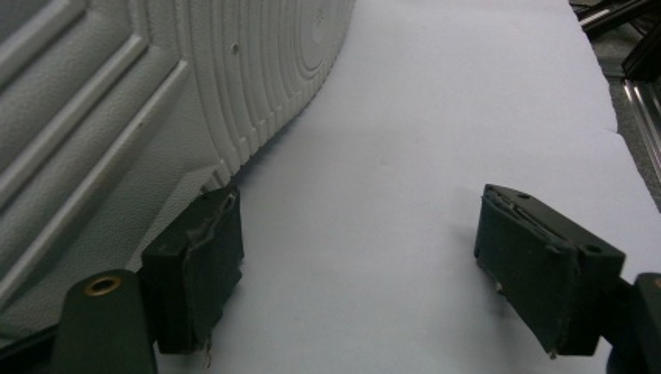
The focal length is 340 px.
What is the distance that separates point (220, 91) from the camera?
85 millimetres

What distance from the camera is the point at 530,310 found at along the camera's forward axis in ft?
0.233

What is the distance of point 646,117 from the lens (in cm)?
97.4

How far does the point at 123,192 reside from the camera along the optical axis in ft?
0.224

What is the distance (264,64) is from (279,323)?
0.074 m

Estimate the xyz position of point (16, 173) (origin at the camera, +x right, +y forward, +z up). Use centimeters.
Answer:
(-4.7, 5.0, 0.2)

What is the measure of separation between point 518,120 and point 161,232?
0.134 meters

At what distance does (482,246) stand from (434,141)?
0.176 feet

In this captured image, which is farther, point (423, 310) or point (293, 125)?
point (293, 125)

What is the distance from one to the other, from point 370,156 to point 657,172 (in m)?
1.122

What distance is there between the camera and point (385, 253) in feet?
0.348

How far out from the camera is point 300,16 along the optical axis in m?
0.110

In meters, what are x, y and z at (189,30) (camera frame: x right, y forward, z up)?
(-0.029, 0.070, 0.032)

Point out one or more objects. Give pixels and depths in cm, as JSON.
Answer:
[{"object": "pale mat", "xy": [435, 156], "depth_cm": 12.7}, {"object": "white shoe", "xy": [117, 100], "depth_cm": 6.0}]

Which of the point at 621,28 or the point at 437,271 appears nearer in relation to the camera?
the point at 437,271

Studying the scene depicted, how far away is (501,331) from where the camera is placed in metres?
0.093

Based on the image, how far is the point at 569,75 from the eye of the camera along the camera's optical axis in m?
0.149

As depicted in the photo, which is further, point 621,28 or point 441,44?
point 621,28
